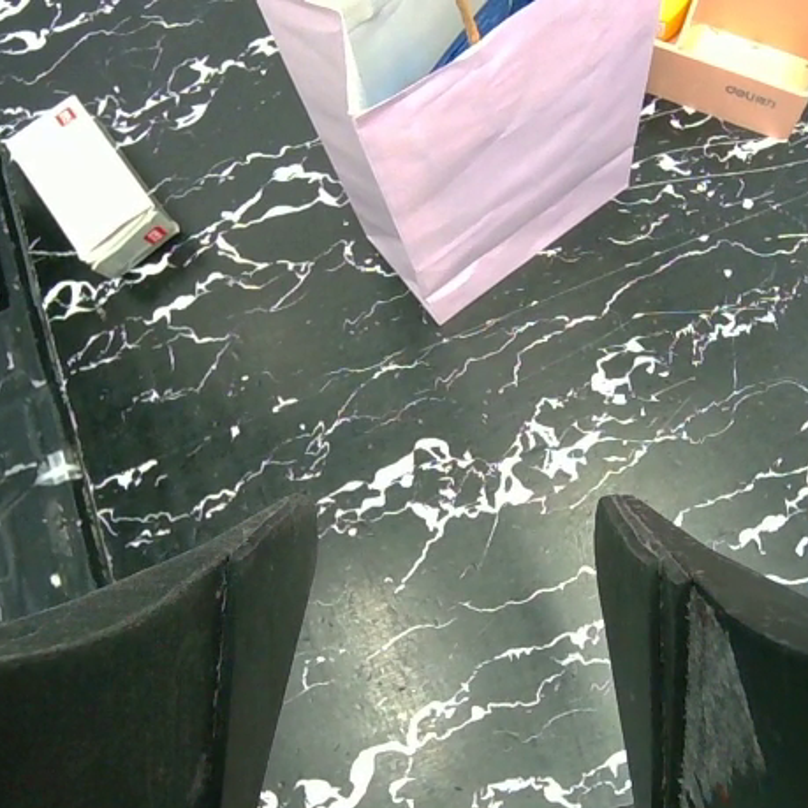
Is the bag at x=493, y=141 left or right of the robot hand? Right.
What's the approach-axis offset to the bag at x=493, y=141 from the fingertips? 18.6 cm.
